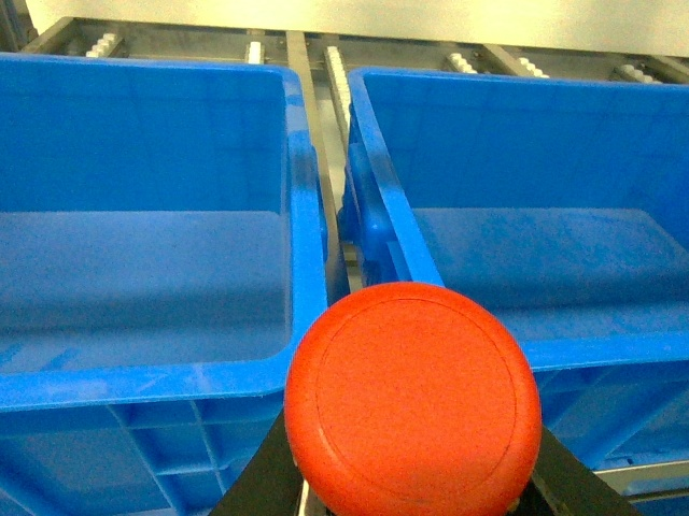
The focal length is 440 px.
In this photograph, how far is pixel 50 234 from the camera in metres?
0.430

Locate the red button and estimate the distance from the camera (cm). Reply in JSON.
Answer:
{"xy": [412, 400], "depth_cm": 6.2}

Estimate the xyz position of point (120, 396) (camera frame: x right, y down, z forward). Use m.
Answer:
(-0.079, 0.042, 0.146)

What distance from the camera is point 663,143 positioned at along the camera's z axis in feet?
1.637

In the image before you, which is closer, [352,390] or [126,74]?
[352,390]

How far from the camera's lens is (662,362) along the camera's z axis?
0.673 feet

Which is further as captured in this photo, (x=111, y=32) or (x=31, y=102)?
(x=111, y=32)

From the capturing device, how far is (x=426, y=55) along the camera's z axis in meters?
1.010

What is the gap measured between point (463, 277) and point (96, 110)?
37.6 cm

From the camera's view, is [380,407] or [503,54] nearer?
[380,407]

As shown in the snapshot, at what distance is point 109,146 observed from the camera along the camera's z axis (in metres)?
0.402

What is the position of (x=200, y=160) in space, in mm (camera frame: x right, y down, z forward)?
(-151, -107, 422)

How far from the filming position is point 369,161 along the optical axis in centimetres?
28.7

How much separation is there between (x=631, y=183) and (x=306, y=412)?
601 millimetres

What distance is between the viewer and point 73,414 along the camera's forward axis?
0.157m

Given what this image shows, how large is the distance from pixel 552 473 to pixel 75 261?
1.502 ft

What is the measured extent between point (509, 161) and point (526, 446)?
18.56 inches

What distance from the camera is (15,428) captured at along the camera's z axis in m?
0.160
